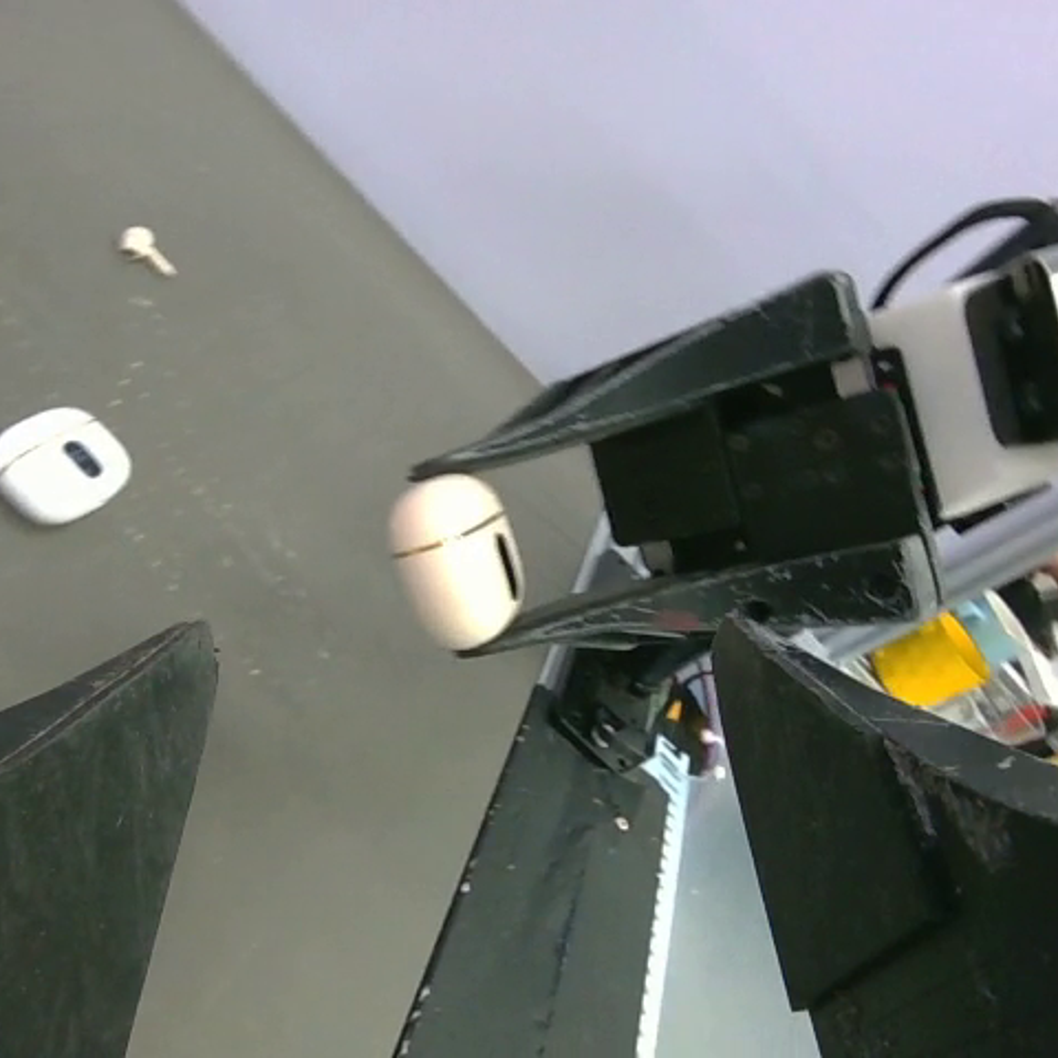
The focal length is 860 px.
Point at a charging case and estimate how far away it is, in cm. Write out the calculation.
Pixel: (450, 530)
Edges: (430, 479), (485, 642)
Size in the image = √((485 − 430)² + (642 − 479)²) = 172 px
True size ≈ 4.3 cm
Distance from the camera = focal length × true size / size in the image = 860 × 4.3 / 172 = 21.5 cm
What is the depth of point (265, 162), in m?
0.651
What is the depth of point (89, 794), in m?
0.102
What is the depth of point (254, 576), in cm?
41.3
